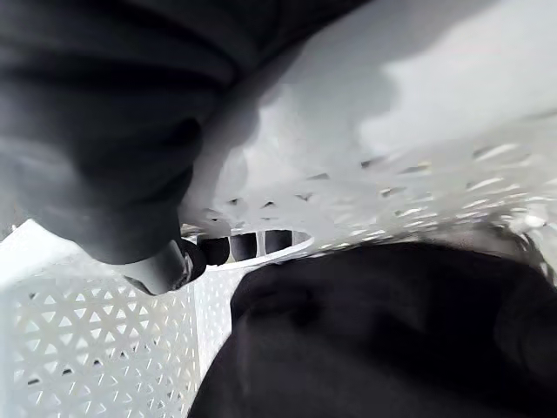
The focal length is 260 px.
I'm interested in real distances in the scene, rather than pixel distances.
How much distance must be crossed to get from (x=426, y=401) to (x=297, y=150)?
0.112m

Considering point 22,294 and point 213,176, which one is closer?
point 213,176

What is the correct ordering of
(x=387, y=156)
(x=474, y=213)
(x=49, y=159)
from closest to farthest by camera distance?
(x=49, y=159)
(x=387, y=156)
(x=474, y=213)

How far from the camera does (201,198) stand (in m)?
0.086

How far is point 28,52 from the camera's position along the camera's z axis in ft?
0.112

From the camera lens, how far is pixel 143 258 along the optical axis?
0.076 metres

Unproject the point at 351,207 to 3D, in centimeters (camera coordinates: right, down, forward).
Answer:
(2.9, -0.4, 9.6)

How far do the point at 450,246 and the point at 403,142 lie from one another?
0.423 ft

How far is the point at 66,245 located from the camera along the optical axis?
0.115m

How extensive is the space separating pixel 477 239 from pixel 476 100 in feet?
0.445

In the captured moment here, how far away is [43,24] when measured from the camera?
0.106ft

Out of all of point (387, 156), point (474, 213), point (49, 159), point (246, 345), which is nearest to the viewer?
point (49, 159)

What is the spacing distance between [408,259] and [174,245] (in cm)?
13.1

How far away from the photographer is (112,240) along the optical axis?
0.211 feet

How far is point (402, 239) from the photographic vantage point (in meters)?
0.149

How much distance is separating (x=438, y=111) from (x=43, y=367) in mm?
246

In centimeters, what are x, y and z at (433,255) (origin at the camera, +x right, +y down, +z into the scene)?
(9.6, 2.2, 15.6)

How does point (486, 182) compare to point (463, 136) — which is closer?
point (463, 136)

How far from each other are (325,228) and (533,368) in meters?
0.116

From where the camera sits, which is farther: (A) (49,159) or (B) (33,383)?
(B) (33,383)

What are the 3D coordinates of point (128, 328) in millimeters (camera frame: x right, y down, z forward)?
(-118, 92, 221)

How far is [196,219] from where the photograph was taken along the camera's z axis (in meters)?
0.101

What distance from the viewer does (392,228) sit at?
0.399ft
